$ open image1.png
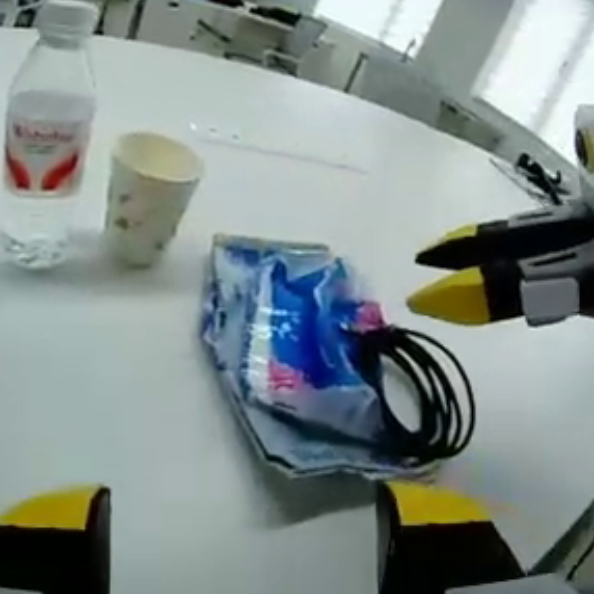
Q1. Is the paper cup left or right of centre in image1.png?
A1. left

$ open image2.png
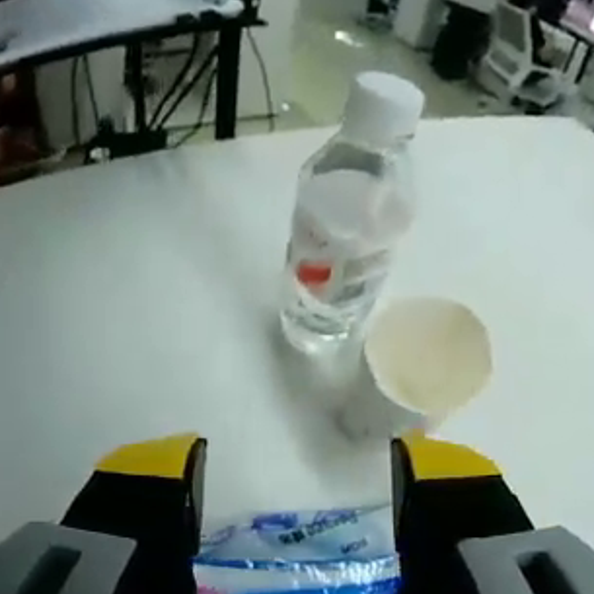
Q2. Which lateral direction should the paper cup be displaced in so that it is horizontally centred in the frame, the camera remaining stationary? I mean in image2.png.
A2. left

